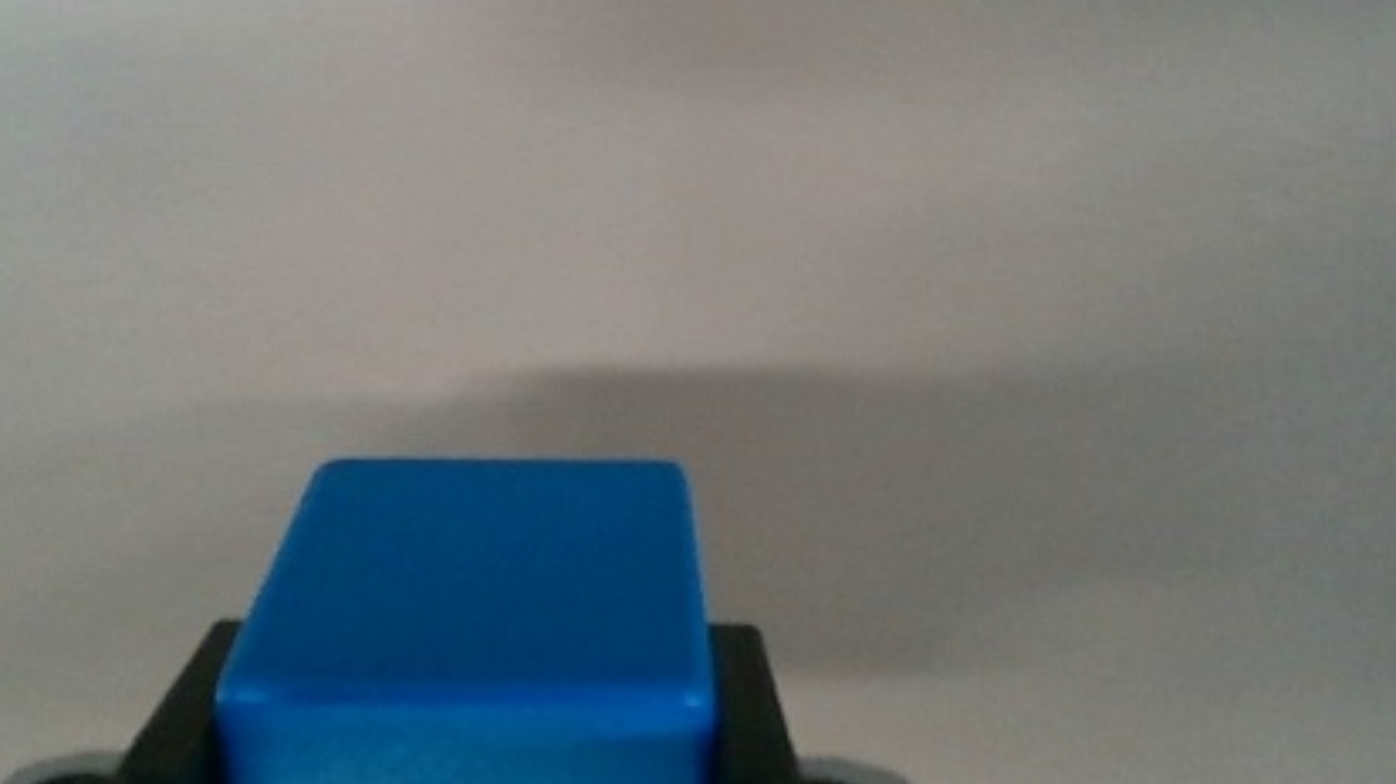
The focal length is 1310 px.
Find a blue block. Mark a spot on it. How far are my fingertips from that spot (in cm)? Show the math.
Where the fingertips would meet: pixel (493, 697), depth ≈ 16.4 cm
Blue block: pixel (471, 674), depth ≈ 12.7 cm
Ahead = object depth - fingertip depth = 12.7 - 16.4 = -3.7 cm
Right of the fingertips ≈ 0.0 cm
Down from the fingertips ≈ -1.6 cm
Total distance = √(ahead² + right² + down²) = √((-3.7)² + 0.0² + (-1.6)²) = 4.0 cm
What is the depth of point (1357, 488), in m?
0.20
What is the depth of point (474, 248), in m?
0.20
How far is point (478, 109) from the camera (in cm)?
19.5
